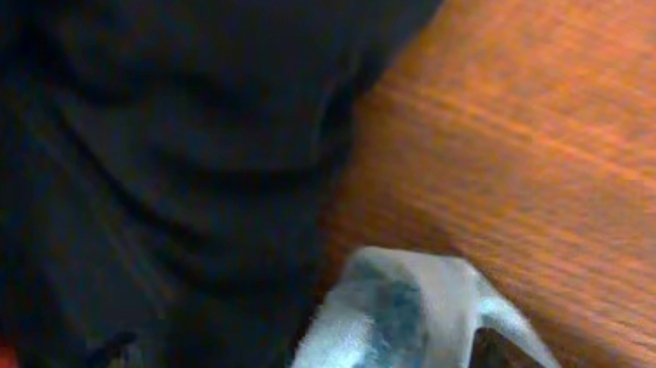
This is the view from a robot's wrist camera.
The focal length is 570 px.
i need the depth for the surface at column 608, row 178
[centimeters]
12.2 centimeters

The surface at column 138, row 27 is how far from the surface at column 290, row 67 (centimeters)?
2.9 centimeters

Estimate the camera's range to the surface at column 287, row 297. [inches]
4.4 inches

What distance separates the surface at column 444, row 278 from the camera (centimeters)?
11.8 centimeters

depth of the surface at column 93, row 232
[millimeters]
105 millimeters

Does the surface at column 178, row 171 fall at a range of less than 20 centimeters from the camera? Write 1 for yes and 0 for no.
1

